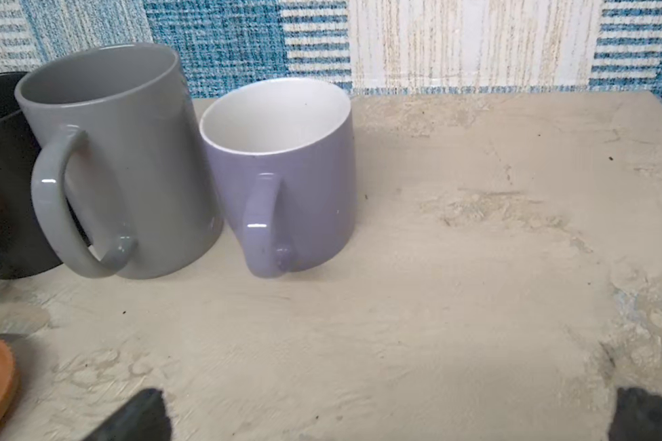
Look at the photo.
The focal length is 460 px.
Relative to the gripper, how far over to the left or right is the lilac mug (inches)? Answer in JSON. Positive means right.
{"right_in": -2.0}

Along the gripper's forward direction, how far do the fingertips have left to the lilac mug (inches)? Answer in JSON.
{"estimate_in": 5.9}

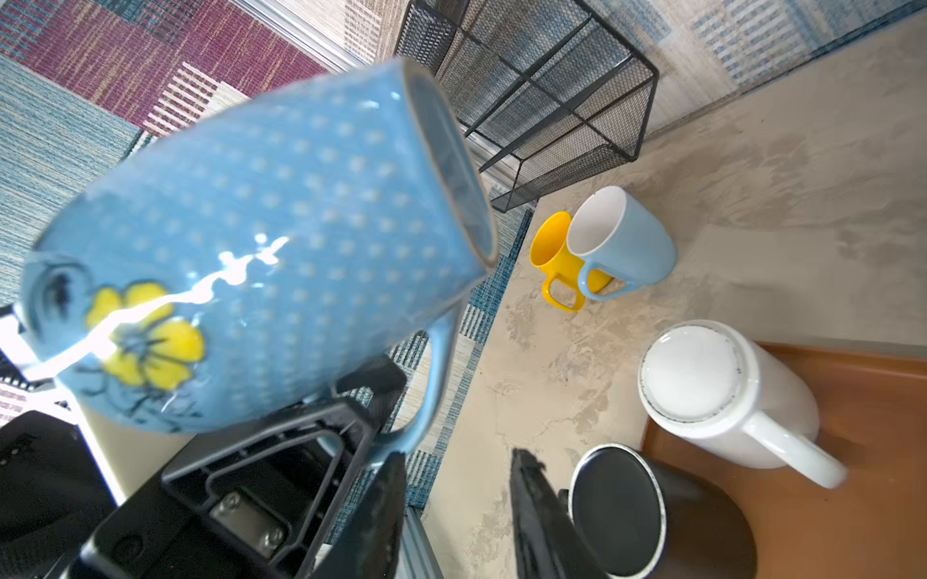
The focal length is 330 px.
Relative to the gripper, how far over to the left or right is the pale blue mug at pixel (622,240) (inches)? Answer in JSON. Positive means right.
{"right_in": 6.9}

Along the gripper's forward direction, how far do the fingertips have left to the pale blue mug at pixel (622,240) (inches)? Answer in JSON.
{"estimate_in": 10.3}

